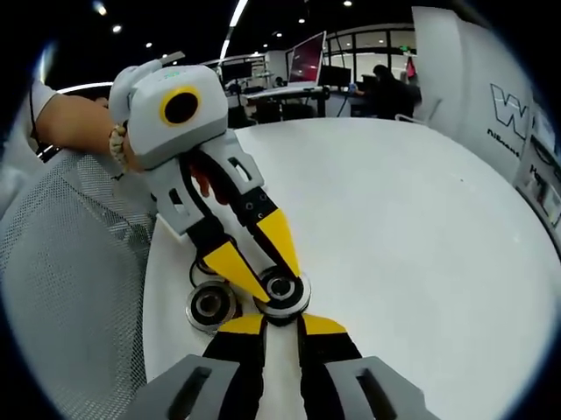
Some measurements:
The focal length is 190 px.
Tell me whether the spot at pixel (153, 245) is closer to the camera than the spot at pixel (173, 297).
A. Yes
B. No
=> B. No
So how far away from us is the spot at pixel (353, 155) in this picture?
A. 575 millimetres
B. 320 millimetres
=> B. 320 millimetres
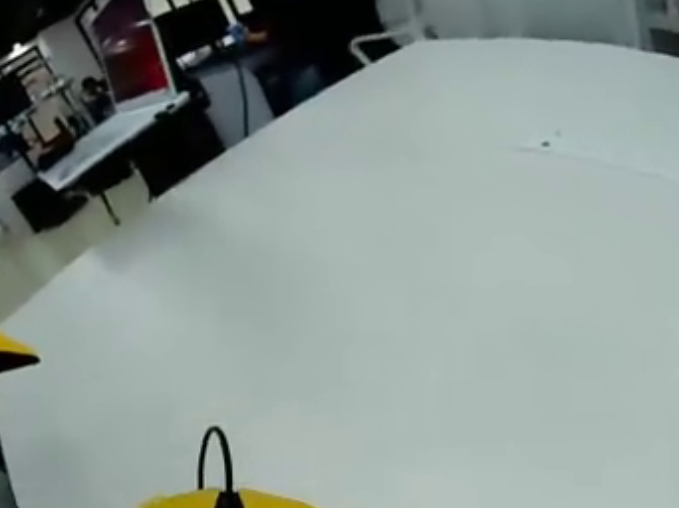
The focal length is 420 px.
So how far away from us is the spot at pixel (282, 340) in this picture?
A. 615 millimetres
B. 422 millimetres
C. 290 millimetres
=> C. 290 millimetres
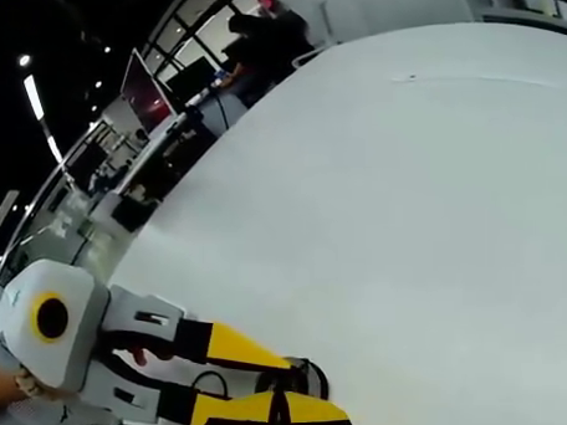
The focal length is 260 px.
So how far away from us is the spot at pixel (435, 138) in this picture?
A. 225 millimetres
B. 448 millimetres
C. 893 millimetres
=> A. 225 millimetres
